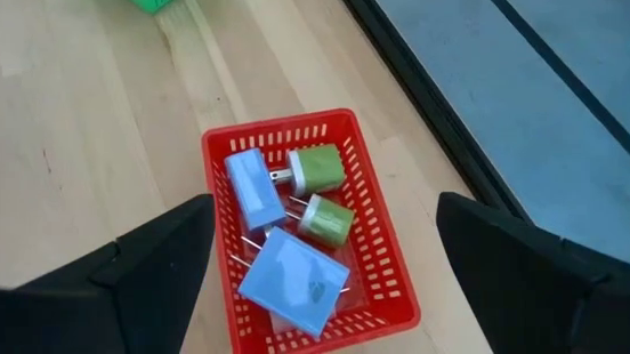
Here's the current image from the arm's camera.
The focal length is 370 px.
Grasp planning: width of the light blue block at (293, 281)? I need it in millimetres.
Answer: Approx. 55 millimetres.
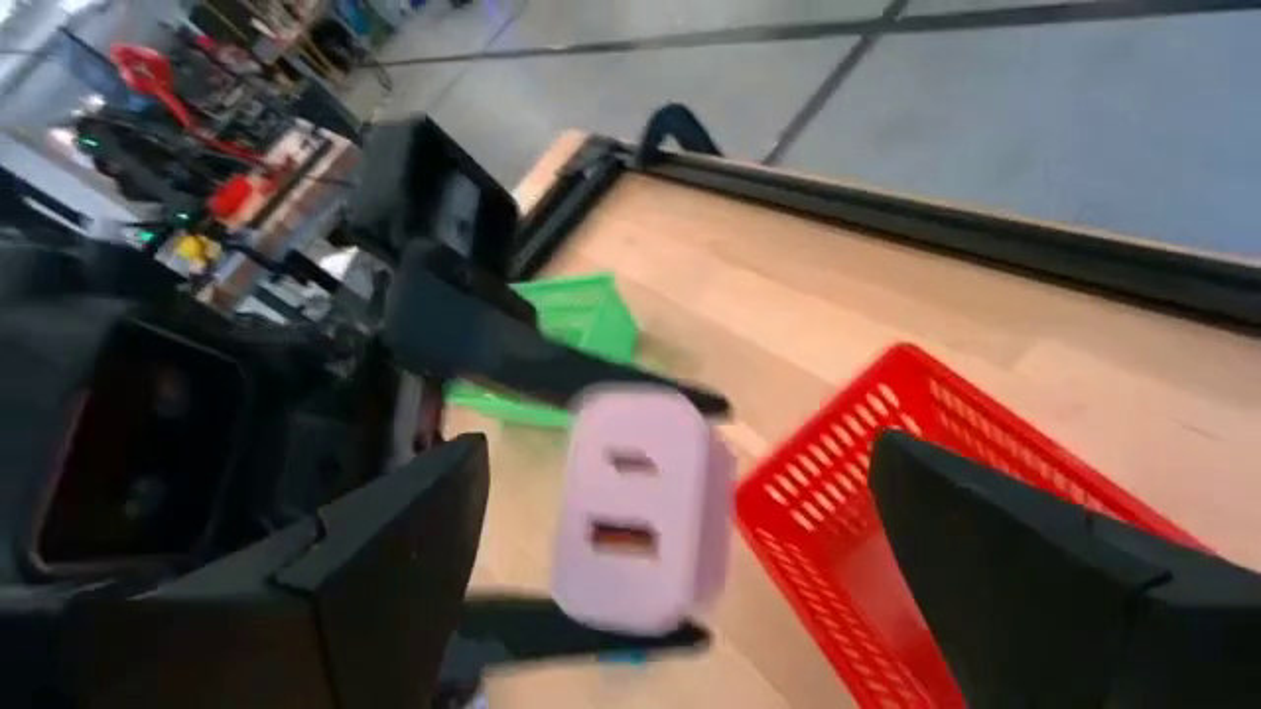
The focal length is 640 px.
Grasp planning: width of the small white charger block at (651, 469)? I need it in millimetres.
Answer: Approx. 33 millimetres.
